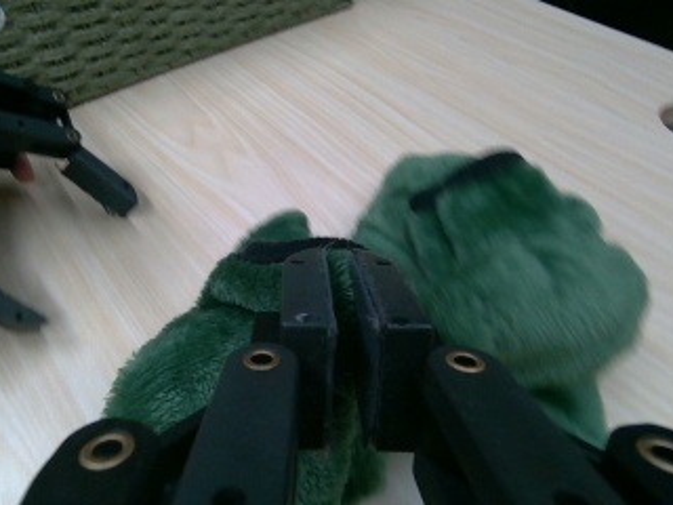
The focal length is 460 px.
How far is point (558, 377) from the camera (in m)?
0.167
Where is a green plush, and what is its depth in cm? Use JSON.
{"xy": [531, 289], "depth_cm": 16.6}
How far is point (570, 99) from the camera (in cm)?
33.0
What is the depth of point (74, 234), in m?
0.257
